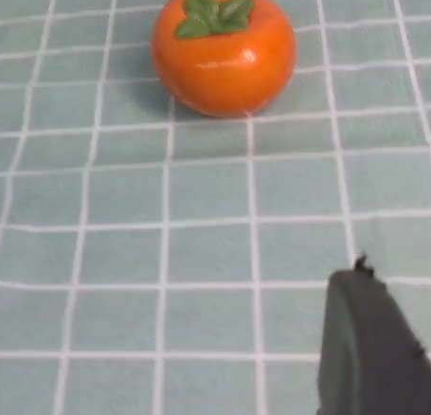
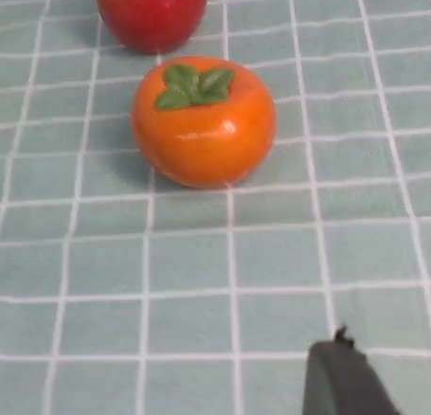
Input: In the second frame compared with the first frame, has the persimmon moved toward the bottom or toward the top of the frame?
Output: Toward the bottom.
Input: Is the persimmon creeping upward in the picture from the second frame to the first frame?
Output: Yes.
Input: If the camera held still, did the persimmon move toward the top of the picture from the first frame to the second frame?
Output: No.
